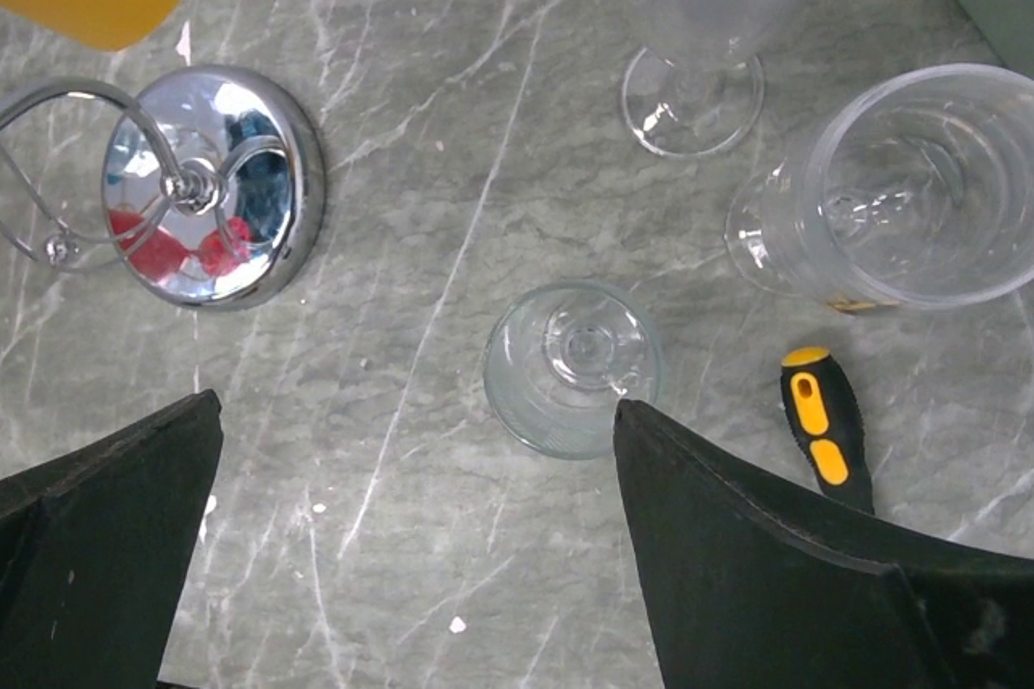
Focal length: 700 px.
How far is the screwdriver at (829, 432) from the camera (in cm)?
30.2
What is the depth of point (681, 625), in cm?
10.6
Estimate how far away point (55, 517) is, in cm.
8.6
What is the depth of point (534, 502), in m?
0.388
